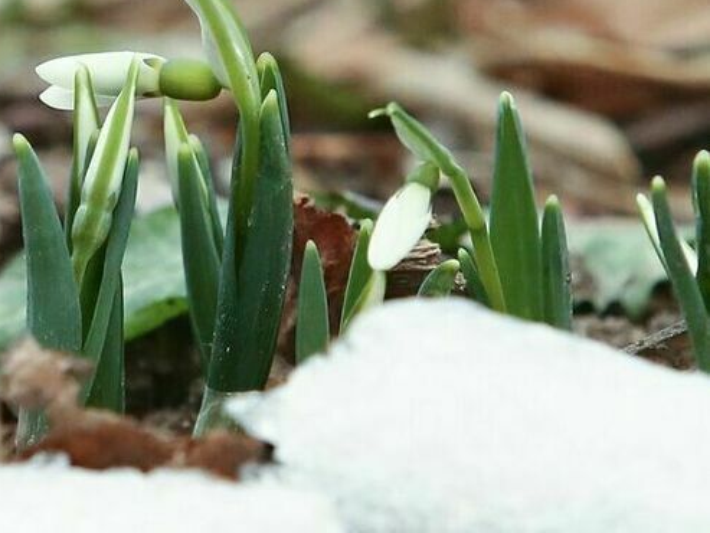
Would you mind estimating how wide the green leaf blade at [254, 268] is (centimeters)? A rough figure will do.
1 cm
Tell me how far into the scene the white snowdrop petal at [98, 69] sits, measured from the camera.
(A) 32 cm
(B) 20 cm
(A) 32 cm
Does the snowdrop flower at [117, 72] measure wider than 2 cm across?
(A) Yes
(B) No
(B) No
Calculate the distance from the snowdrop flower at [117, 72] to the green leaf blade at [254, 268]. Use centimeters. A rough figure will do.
3 cm
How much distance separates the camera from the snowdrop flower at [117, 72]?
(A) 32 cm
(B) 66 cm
(A) 32 cm
